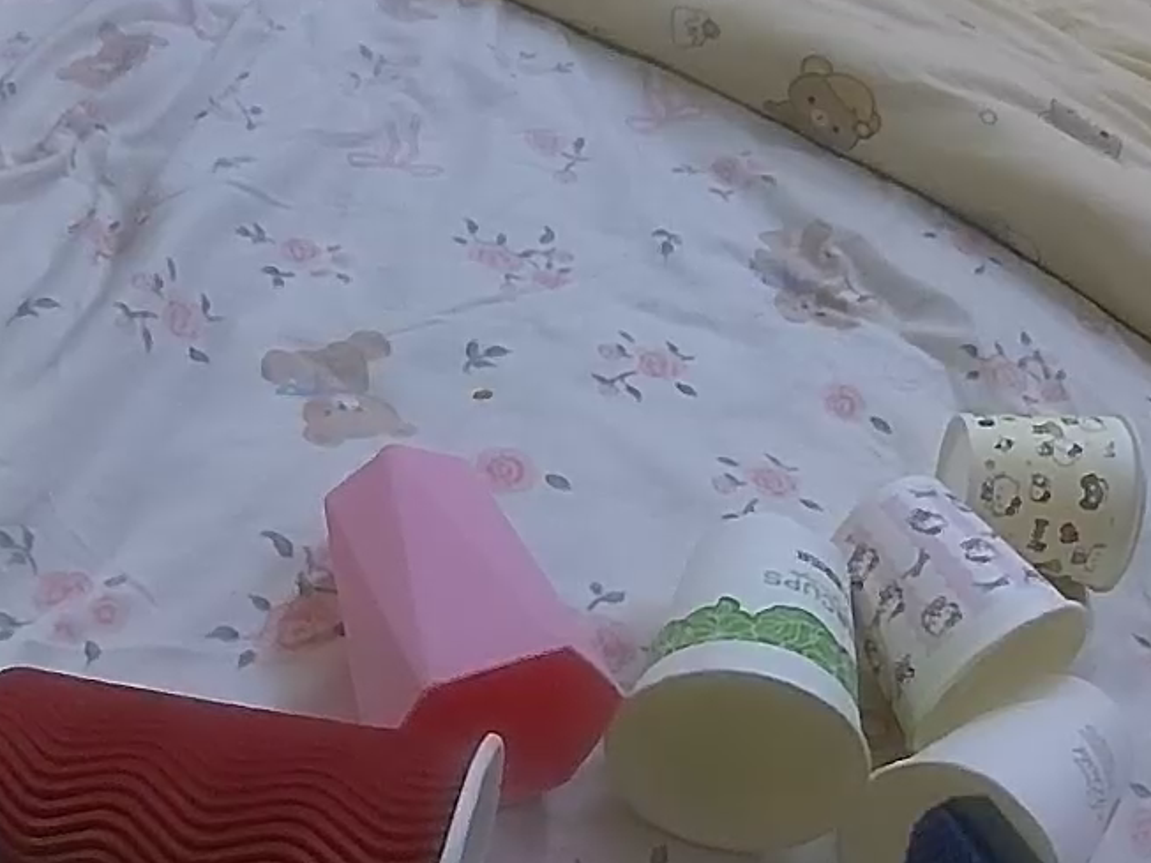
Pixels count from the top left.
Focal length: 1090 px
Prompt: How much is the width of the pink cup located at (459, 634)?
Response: About 2.3 inches

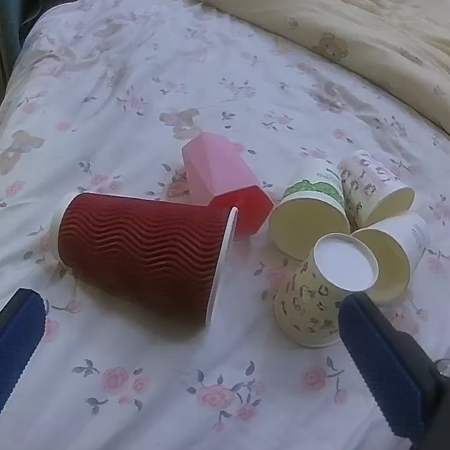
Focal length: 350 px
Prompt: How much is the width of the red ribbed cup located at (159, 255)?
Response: About 2.8 inches

